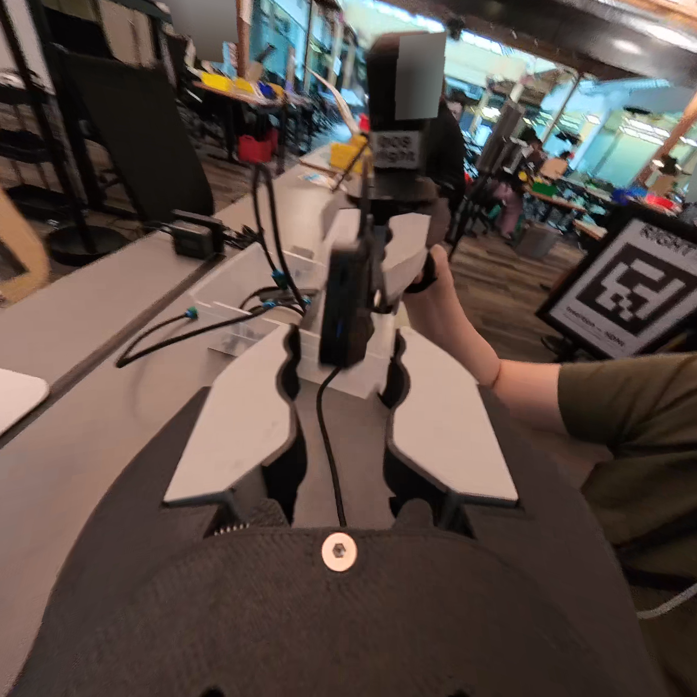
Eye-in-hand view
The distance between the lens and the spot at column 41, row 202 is 186.1 cm.
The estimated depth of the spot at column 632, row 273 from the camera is 65.0 cm.
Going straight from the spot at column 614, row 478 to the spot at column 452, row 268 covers 291.7 cm.
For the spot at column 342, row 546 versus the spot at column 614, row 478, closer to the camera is the spot at column 342, row 546.
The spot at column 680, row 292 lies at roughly 60.2 cm from the camera.
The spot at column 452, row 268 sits 299.2 cm from the camera.
